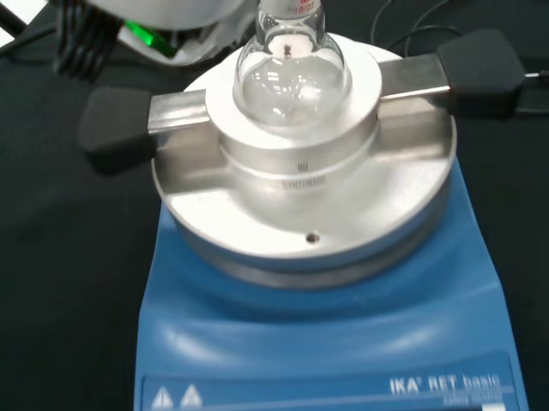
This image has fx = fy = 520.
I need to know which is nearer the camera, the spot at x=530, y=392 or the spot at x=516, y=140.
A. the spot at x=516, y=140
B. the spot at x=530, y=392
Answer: B.
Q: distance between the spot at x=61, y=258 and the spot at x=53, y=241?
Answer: 1.6 cm
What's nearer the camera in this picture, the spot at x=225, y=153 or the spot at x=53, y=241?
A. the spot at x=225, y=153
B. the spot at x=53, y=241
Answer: A.
